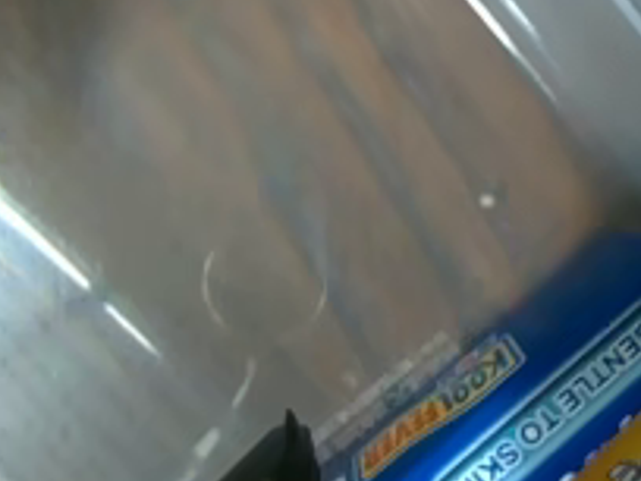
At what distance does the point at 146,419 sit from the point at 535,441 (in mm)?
68

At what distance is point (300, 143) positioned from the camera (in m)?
0.171

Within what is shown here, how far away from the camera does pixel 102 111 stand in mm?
171

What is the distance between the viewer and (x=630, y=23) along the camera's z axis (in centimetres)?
16.5

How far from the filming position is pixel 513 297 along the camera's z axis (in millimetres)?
174

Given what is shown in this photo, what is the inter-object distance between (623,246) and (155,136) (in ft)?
0.260

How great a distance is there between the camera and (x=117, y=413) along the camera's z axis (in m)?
0.181

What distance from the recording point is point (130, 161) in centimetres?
17.3

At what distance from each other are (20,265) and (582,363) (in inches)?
3.61

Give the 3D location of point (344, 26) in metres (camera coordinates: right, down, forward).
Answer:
(0.004, -0.035, 0.167)

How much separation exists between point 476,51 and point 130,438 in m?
0.086

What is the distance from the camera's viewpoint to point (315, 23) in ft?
0.549

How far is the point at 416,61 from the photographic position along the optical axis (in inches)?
6.61

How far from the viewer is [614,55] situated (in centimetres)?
16.6

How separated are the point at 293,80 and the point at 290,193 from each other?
0.74 inches

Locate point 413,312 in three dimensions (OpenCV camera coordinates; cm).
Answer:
(1.6, 1.2, 17.5)

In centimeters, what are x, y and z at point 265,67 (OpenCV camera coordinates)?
(-0.8, -2.8, 16.9)

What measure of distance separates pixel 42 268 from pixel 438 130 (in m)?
0.068
